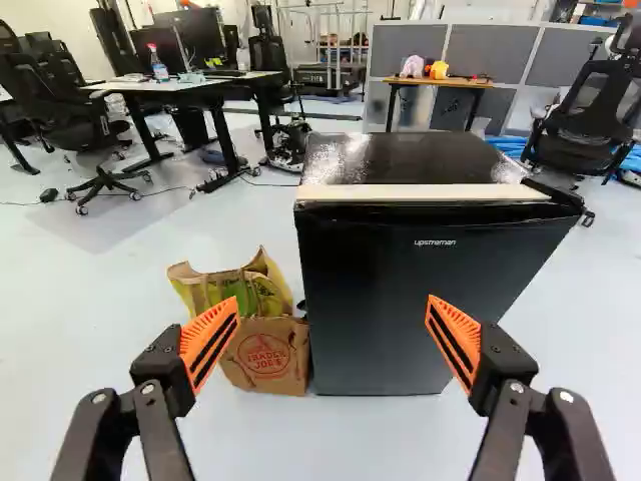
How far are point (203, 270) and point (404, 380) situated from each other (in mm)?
1165

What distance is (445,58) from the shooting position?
237.3 centimetres

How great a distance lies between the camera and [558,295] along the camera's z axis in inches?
47.13

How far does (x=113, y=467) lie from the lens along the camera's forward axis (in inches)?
3.58

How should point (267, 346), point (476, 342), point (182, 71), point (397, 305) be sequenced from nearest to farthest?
point (476, 342) < point (397, 305) < point (267, 346) < point (182, 71)

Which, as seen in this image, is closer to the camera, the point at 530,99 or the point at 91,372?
the point at 91,372

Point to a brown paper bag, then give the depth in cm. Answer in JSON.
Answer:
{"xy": [266, 355], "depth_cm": 80.4}

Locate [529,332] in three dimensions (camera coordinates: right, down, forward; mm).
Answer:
(886, 365, 1048)

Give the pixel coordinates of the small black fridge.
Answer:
[427,292]

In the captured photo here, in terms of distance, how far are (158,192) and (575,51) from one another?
4.058m

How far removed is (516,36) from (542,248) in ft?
9.840

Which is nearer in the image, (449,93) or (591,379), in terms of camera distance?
(591,379)

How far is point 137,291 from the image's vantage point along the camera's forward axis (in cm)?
124.0

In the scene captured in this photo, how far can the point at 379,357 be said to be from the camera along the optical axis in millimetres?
658

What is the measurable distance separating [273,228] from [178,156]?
196.6 cm

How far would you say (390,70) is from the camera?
258.6cm

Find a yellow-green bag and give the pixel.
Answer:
(236, 292)

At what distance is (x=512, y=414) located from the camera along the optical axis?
0.093 meters

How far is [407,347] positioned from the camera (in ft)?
2.044

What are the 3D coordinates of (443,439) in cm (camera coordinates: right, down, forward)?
(36.6, 61.3, 76.1)
